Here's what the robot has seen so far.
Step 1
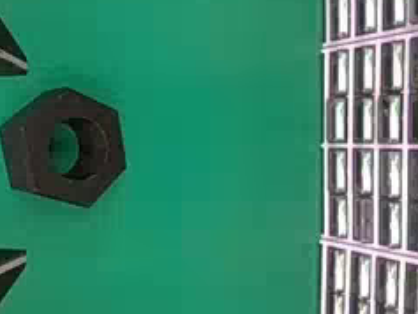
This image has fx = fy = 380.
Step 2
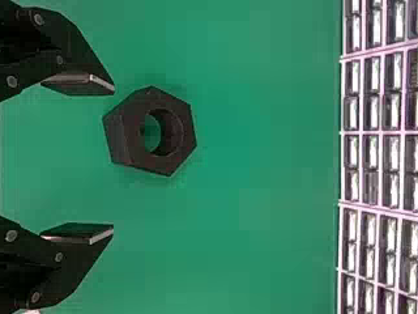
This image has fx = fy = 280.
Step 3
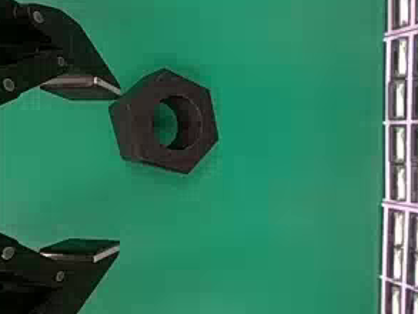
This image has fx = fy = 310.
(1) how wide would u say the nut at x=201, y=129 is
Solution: 9.2 centimeters.
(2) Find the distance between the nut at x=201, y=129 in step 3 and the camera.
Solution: 29.7 centimeters.
